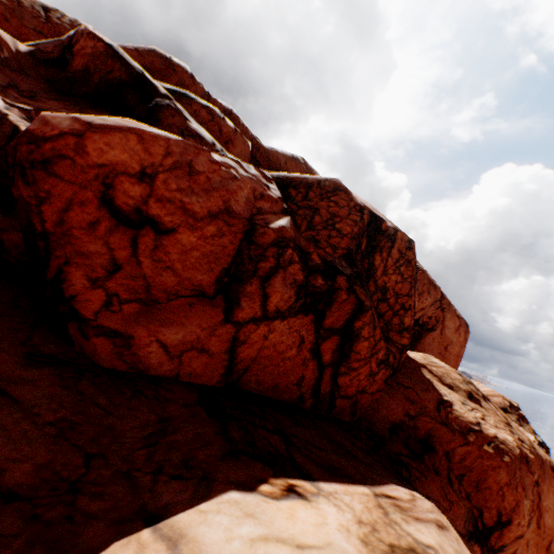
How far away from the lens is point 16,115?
1009cm

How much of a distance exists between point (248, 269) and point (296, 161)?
22439 mm

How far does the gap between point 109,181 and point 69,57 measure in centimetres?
1327

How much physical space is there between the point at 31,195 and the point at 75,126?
5.77ft

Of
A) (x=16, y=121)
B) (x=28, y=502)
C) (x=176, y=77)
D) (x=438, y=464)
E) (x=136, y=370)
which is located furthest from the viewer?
(x=176, y=77)

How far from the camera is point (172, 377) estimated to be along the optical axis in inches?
307

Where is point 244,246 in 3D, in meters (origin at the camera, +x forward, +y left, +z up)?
(9.23, 0.90, 0.80)

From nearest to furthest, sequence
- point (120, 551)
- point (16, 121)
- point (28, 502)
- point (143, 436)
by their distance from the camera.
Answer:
point (120, 551)
point (28, 502)
point (143, 436)
point (16, 121)

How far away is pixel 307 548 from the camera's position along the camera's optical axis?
12.5 feet

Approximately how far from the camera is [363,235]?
12.4 m

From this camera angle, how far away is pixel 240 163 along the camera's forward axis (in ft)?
34.7

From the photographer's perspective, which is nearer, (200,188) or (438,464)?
(200,188)

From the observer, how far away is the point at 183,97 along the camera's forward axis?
19.8m

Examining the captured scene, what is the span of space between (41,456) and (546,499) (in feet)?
73.7

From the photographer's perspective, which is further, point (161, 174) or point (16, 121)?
point (16, 121)

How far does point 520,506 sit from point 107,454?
14.9 metres

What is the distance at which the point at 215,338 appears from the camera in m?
8.37

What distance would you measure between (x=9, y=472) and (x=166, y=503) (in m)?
2.06

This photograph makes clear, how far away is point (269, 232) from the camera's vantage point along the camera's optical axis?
9518mm

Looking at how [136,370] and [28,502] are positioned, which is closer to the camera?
[28,502]

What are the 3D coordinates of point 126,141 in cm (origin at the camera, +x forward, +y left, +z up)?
(753, 331, 294)

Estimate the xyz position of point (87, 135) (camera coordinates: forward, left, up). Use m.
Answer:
(7.17, 3.98, 2.95)

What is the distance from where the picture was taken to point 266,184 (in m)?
11.1
